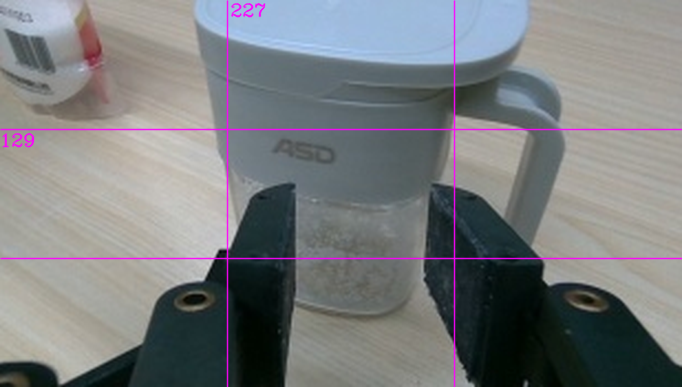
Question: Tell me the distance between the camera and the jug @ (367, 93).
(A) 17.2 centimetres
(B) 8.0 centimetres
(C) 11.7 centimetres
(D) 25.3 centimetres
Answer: C

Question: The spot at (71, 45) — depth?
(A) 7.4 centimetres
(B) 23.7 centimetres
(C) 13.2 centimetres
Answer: B

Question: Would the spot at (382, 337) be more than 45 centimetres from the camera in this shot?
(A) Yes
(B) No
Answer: B

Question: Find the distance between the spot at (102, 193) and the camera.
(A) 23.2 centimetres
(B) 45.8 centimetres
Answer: A

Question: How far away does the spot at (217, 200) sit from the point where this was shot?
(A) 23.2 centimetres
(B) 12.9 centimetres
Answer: A

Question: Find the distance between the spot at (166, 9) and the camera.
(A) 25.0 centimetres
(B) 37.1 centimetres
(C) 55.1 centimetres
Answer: B

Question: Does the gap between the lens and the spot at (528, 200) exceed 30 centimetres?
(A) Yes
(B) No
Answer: B

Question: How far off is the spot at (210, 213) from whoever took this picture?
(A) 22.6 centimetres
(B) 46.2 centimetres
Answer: A

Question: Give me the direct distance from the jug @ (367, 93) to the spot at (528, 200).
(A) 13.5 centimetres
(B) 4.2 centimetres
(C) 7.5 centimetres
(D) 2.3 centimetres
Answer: C

